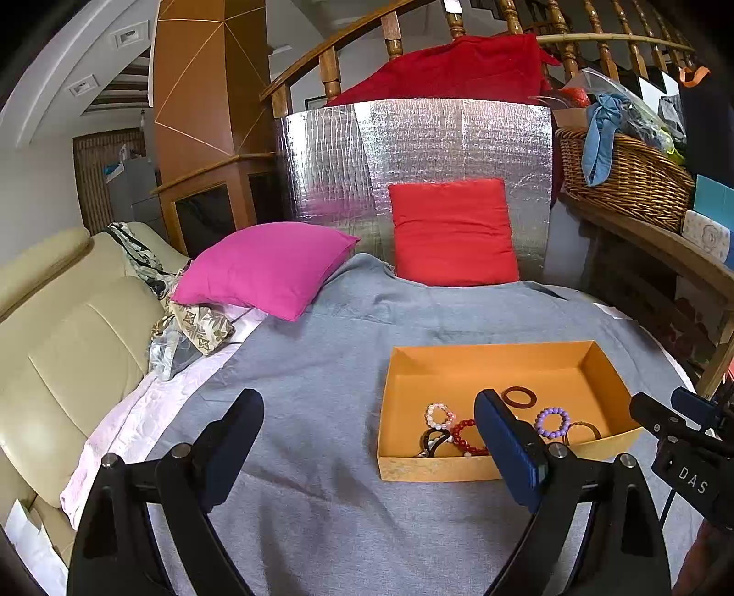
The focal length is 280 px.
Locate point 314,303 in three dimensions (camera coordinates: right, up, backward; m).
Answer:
(-0.120, 0.026, -0.641)

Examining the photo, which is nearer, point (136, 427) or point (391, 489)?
point (391, 489)

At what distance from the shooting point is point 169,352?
0.543 meters

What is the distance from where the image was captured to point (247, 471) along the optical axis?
31.7 cm

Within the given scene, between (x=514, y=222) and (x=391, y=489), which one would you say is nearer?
(x=391, y=489)

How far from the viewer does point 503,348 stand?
40.3cm

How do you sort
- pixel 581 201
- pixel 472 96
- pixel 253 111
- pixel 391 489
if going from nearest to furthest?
pixel 391 489, pixel 581 201, pixel 472 96, pixel 253 111

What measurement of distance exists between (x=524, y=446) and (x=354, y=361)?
0.447 meters

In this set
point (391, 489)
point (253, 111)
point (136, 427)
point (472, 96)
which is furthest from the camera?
point (253, 111)

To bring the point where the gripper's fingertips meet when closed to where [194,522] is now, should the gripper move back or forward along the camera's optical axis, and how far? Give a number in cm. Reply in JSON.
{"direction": "back", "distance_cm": 8.8}

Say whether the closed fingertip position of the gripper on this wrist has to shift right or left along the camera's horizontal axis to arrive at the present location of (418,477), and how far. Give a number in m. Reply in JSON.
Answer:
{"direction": "right", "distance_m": 0.060}

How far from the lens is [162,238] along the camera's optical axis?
900 millimetres

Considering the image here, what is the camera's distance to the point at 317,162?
0.903 m

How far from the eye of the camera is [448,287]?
74.7cm

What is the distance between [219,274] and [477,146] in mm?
890

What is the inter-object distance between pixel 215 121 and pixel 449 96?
2.574 ft

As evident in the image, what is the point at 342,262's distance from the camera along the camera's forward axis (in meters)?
0.704

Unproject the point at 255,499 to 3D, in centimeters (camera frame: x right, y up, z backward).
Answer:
(-14.1, -23.5, -28.1)

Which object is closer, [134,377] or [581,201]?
[134,377]

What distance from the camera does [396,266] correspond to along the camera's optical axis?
86.9cm

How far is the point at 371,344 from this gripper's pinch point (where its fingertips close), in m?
0.419

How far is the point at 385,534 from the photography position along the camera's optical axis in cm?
24.0

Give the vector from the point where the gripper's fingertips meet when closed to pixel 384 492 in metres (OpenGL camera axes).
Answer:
(0.021, -0.178, -0.159)

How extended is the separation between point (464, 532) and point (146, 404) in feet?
2.051

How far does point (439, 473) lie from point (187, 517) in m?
0.295

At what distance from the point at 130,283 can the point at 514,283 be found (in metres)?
1.137

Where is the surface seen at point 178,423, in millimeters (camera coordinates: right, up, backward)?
(-337, -194, -392)
